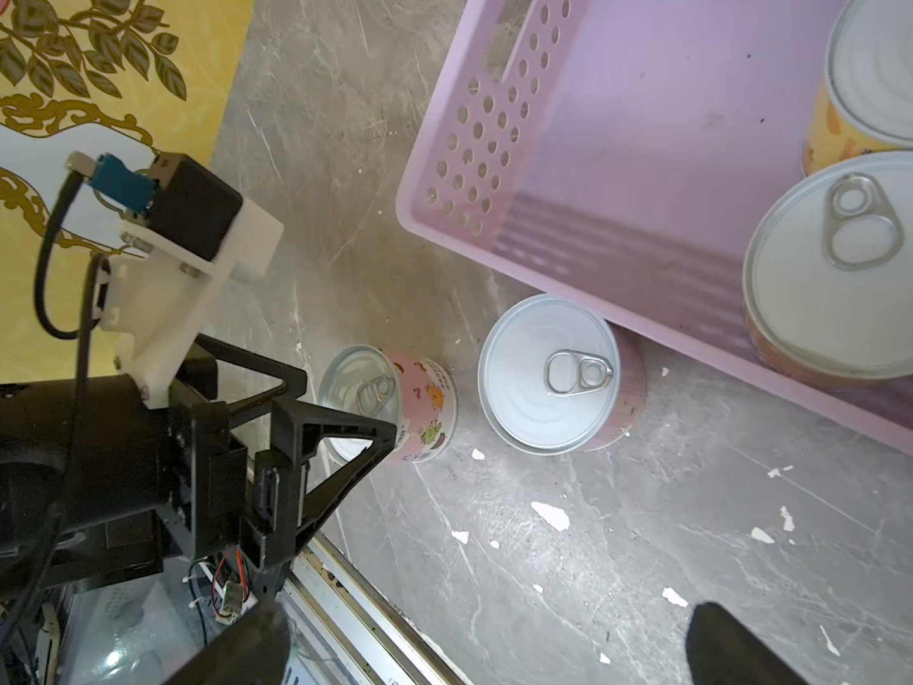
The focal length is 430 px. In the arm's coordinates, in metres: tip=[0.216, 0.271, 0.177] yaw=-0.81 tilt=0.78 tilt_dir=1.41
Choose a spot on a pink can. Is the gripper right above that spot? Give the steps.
Pink can: at (388, 385)
Spot straight below the gripper: (639, 515)
Gap right in the picture ≈ -0.135 m
Gap up in the picture ≈ 0.070 m
Picture right, in the arm's axes = (cos(yaw), sin(yaw)) = (cos(-0.81), sin(-0.81)) = (0.689, -0.724)
Picture up, in the arm's axes = (-sin(yaw), cos(yaw)) = (0.724, 0.689)
Move = gap right * picture right + gap up * picture up = -0.135 * (0.689, -0.724) + 0.070 * (0.724, 0.689) = (-0.042, 0.146) m
Target = tip + move = (0.216, 0.271) + (-0.042, 0.146) = (0.174, 0.417) m
Distance to move = sqrt((-0.042)^2 + 0.146^2) = 0.152 m
Lined up (within 0.02 m)? 0.152 >= 0.02, so no
